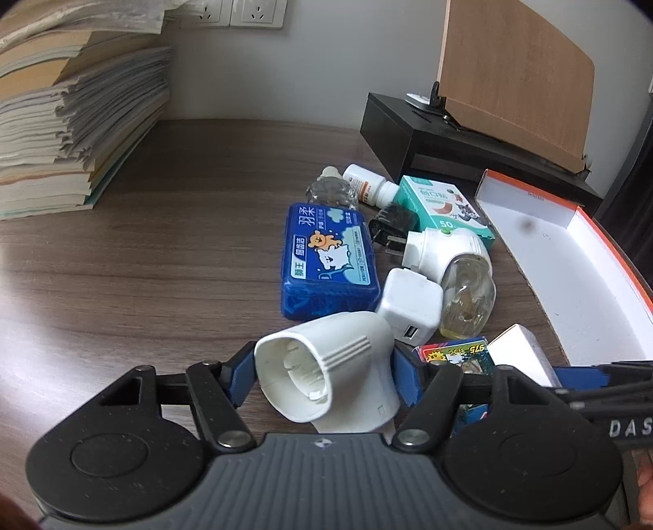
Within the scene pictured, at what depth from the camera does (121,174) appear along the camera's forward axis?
0.929 ft

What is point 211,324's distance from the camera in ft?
0.583

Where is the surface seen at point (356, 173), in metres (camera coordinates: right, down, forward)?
(0.031, -0.107, 0.293)

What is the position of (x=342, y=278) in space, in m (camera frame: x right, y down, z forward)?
(0.010, 0.000, 0.180)

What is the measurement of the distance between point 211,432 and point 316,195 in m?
0.222

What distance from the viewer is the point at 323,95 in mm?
452

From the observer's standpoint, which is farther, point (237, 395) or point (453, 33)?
point (453, 33)

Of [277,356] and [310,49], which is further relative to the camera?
[310,49]

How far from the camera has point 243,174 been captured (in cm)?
31.3

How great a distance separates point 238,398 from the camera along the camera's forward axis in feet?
0.335

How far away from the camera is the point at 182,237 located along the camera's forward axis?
0.746ft

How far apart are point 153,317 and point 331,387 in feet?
0.428

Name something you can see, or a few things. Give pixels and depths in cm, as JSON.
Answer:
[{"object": "white plug adapter", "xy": [327, 377], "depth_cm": 10.8}]

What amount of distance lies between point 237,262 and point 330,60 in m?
0.406

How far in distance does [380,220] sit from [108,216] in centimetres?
25.3

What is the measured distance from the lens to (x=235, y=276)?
0.687ft

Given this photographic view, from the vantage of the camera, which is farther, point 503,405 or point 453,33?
point 453,33

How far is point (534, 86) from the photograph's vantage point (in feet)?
1.128
